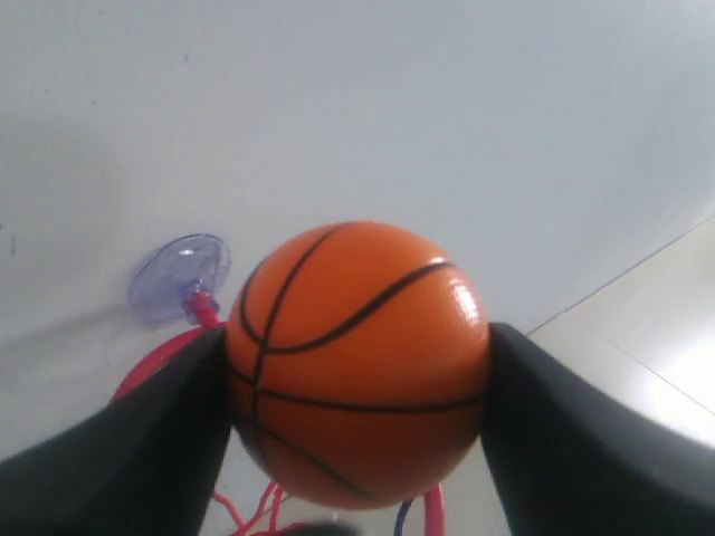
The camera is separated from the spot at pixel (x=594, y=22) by 30.1 cm.
